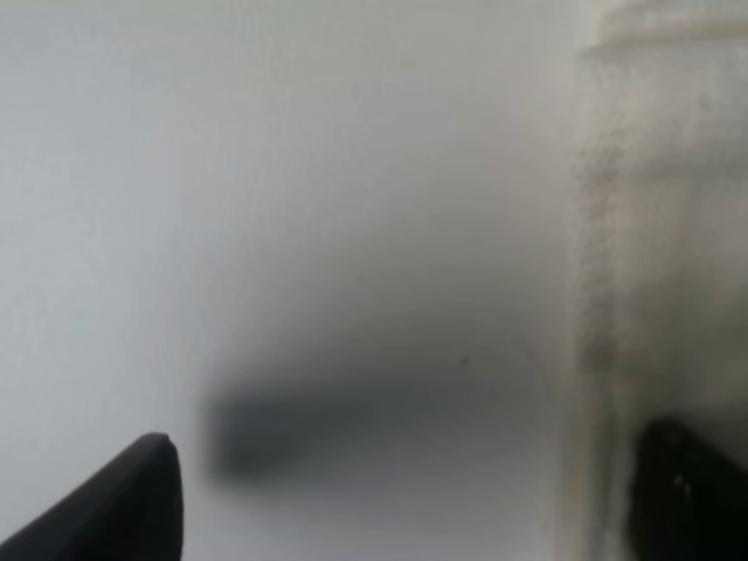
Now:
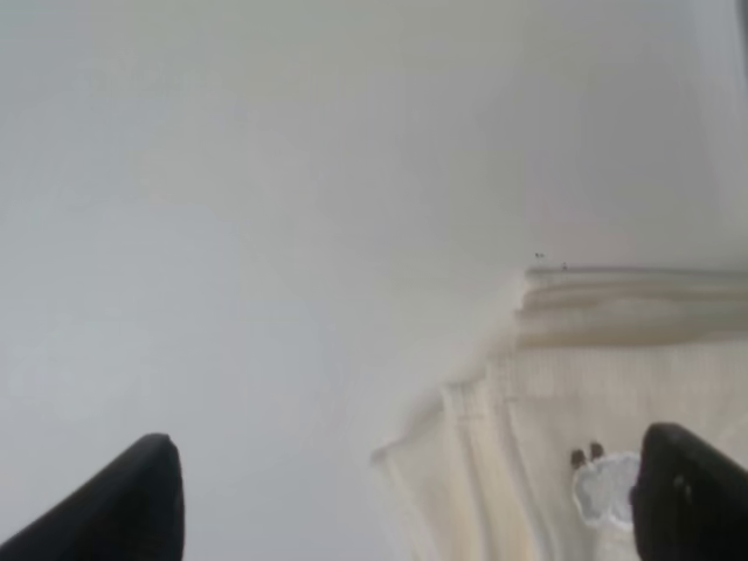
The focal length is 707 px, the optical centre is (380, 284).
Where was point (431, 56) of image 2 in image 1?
out of view
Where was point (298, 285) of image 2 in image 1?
out of view
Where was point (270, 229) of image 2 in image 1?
out of view
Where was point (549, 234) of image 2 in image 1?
out of view
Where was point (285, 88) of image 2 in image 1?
out of view
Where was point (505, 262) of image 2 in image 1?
out of view
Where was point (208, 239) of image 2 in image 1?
out of view
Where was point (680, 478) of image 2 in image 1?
on the gripper
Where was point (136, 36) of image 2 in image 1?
out of view
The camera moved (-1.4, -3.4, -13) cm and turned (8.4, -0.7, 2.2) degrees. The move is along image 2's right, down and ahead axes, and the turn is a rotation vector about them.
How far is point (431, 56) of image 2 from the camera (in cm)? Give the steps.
Same point in image 1: out of view, so can't triangulate
Estimated depth ≈ 20.6 cm
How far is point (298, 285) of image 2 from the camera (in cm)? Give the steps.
Same point in image 1: out of view, so can't triangulate
Estimated depth ≈ 22.3 cm
